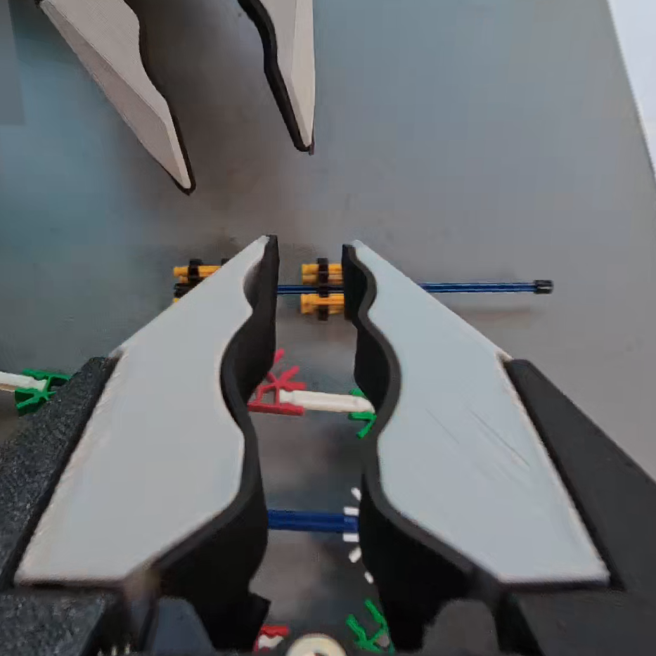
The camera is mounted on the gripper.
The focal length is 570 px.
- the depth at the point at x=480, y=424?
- 8.5 cm
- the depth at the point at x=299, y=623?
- 19.1 cm
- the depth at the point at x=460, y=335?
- 10.3 cm
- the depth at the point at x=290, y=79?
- 17.5 cm
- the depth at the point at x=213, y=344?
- 9.8 cm
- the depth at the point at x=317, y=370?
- 21.2 cm
